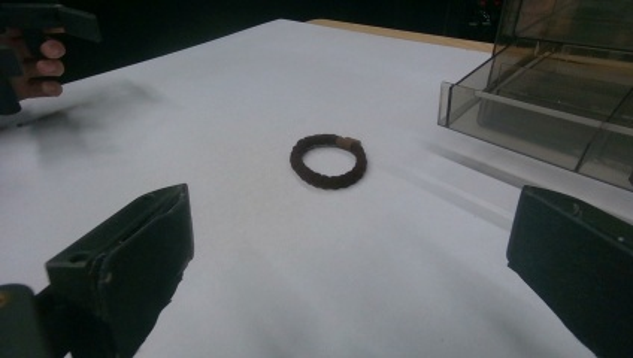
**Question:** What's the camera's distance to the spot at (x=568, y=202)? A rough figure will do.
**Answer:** 76 mm

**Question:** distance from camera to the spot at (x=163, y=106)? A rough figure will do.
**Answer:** 371 mm

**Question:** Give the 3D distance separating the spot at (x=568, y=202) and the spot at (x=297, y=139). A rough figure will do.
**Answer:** 224 mm

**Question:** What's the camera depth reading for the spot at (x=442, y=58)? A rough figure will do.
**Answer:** 394 mm

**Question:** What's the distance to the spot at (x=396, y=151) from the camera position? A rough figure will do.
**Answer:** 252 mm

